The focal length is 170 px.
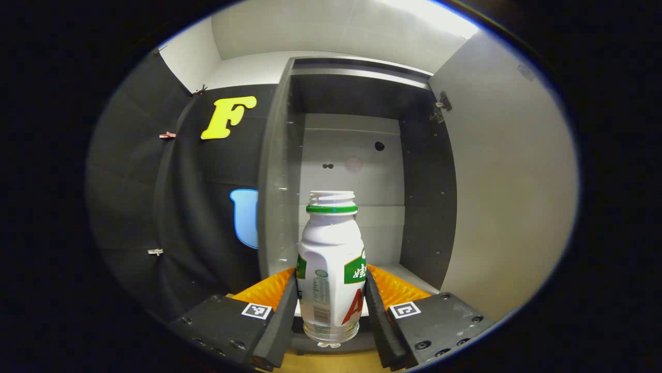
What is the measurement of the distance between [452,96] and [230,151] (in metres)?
0.809

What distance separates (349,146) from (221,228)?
2.048ft

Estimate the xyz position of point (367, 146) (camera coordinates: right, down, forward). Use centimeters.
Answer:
(12.6, -15.5, 51.7)

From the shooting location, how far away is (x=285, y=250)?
0.981 ft

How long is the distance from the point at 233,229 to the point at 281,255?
441 mm

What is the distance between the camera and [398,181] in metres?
0.510

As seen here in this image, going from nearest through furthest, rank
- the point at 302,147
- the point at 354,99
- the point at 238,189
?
1. the point at 354,99
2. the point at 302,147
3. the point at 238,189

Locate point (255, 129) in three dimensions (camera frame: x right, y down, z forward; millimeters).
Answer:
(-342, -311, 666)

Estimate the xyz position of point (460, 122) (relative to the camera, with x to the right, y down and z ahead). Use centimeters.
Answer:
(25.7, -14.7, 22.2)

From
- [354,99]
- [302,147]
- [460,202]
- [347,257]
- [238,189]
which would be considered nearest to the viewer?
[347,257]

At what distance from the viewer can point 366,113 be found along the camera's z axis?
50.4 cm

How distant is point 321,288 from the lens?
0.315ft

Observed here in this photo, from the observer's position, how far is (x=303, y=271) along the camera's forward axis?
10.5cm

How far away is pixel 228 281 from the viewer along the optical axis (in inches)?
21.47

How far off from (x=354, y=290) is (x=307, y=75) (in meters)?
0.409

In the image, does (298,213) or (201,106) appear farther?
(201,106)

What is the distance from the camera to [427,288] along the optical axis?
268 mm

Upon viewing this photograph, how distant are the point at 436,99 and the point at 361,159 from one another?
0.310 metres

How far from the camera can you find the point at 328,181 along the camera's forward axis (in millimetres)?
493

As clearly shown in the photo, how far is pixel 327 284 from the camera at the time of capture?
0.094 metres

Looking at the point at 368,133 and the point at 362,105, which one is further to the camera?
the point at 368,133

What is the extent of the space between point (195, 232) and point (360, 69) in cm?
90.5

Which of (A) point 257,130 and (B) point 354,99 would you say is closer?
(B) point 354,99
